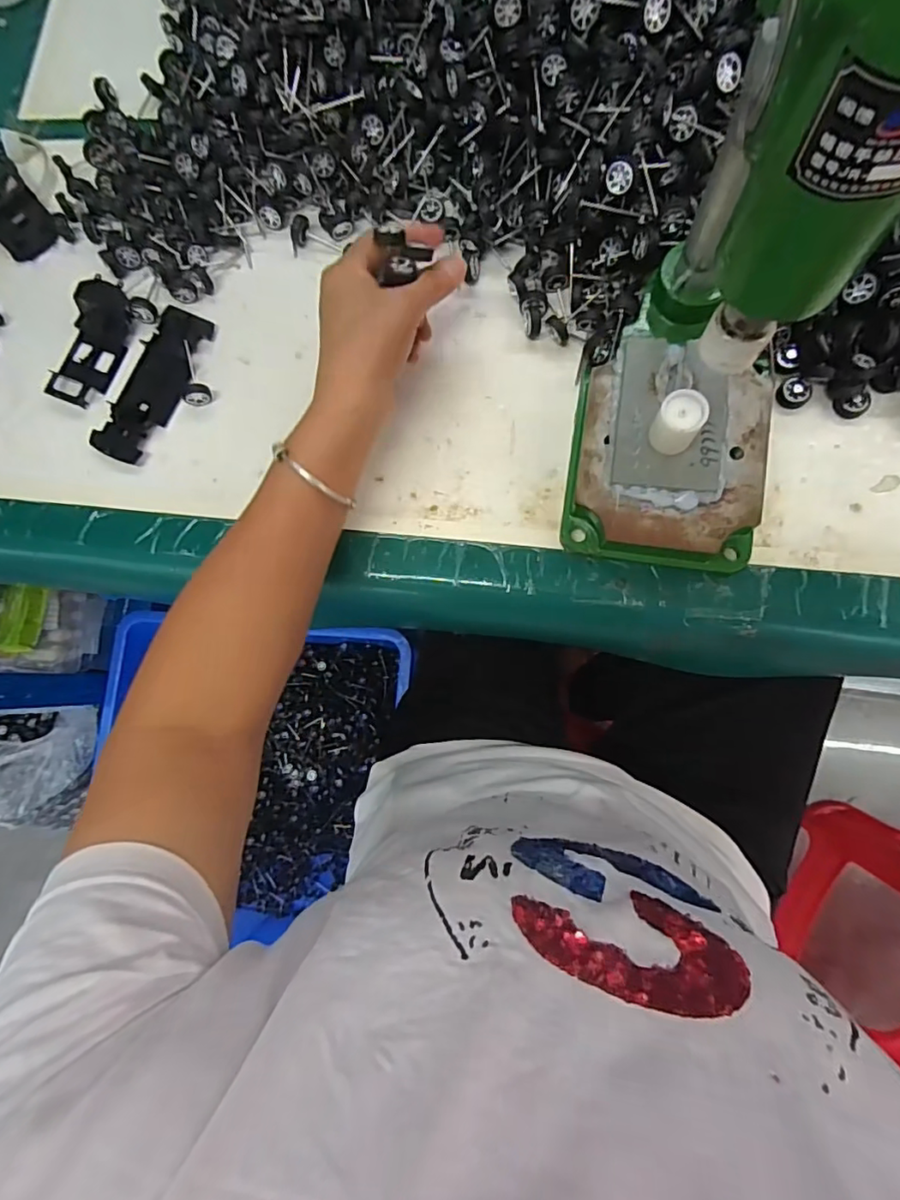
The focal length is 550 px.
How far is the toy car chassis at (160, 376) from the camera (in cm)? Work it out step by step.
Opposite edges: (207, 320), (123, 463)
Actual size ≈ 12.7 cm
Size in the image = √((207 − 123)² + (463 − 320)²) = 166 px
Distance from the camera = focal length × actual size ÷ size in the image = 550 × 12.7 ÷ 166 = 42.1 cm
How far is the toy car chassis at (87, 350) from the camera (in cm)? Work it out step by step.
Opposite edges: (112, 283), (75, 406)
Actual size ≈ 9.9 cm
Size in the image = √((112 − 75)² + (406 − 283)²) = 128 px
Distance from the camera = focal length × actual size ÷ size in the image = 550 × 9.9 ÷ 128 = 42.5 cm
